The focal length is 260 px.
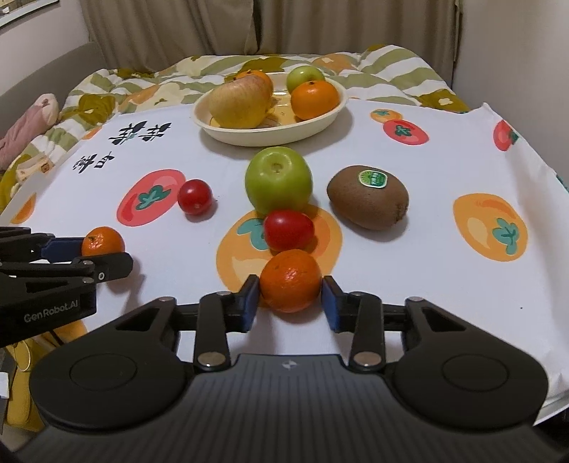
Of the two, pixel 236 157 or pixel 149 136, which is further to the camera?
pixel 149 136

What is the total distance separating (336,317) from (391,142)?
0.799 ft

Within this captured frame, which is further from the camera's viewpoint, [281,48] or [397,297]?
[281,48]

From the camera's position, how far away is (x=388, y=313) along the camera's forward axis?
89 mm

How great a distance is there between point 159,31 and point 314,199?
159.5 cm

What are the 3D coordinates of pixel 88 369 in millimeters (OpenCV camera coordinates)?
(-47, 35, 41)

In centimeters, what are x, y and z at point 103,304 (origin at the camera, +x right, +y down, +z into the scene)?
(-14.7, 6.8, 16.7)

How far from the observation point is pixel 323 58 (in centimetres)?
100.2

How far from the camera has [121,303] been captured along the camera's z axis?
16.7cm

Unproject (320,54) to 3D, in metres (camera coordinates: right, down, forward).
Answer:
(0.171, -0.865, 1.196)

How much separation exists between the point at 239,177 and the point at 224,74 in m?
0.960

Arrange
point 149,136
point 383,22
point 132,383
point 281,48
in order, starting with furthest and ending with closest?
point 281,48
point 383,22
point 149,136
point 132,383

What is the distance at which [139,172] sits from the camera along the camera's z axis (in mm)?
280

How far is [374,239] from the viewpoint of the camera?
0.635 feet

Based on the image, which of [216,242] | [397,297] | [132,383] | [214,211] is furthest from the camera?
[214,211]

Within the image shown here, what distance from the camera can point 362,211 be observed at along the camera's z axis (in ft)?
0.593

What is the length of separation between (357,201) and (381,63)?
40.22 inches

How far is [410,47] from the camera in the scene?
42.19 inches

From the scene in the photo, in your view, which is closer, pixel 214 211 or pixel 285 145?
pixel 214 211

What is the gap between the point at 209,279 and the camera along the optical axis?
0.181m

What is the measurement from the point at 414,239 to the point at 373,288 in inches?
2.21

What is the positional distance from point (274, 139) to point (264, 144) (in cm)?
1.5

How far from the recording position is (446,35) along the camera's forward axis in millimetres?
905
